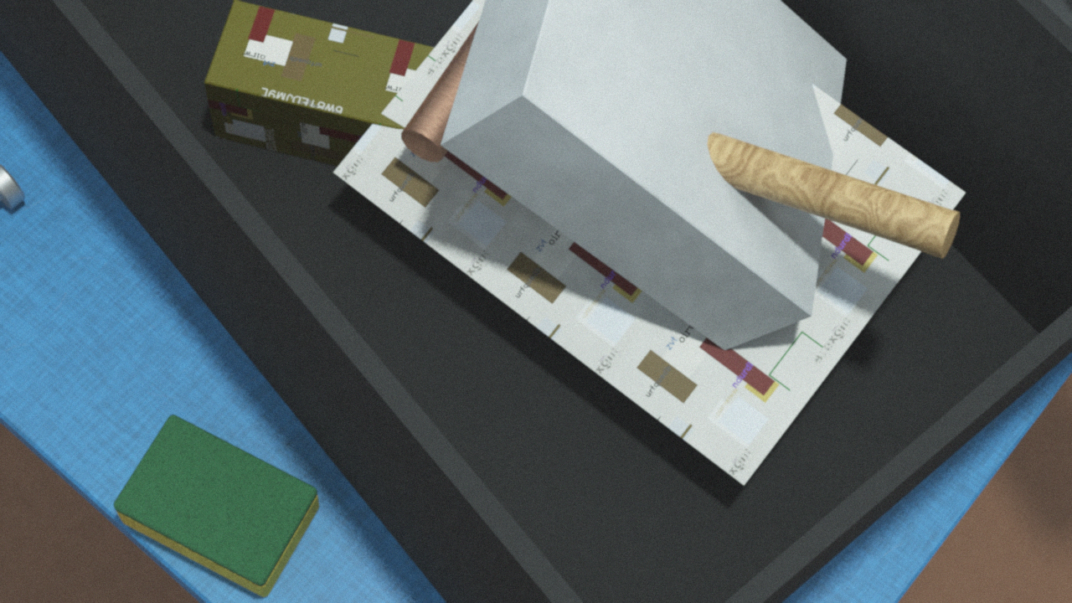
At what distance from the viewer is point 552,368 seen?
97.9 cm

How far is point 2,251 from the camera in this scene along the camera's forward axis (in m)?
0.984

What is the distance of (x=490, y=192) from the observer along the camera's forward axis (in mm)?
948

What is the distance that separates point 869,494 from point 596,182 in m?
0.208

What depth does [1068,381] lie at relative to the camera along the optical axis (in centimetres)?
188.5

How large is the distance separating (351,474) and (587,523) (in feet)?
0.455

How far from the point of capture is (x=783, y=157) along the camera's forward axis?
33.62 inches

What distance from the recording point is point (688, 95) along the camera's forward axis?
0.867 metres

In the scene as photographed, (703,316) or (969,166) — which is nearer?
(703,316)

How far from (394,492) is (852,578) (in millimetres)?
281

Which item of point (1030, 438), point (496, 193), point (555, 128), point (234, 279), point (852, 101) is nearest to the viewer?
point (555, 128)

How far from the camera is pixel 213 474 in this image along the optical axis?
907mm

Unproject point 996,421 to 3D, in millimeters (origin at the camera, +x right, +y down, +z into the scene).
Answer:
(279, 73, 992)

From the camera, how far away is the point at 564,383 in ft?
3.203

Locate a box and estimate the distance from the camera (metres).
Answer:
[636, 142], 0.826 metres

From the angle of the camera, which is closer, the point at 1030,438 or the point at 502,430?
the point at 502,430

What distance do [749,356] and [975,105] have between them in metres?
0.191

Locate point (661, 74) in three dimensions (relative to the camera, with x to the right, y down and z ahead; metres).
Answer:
(0.065, -0.119, 0.857)
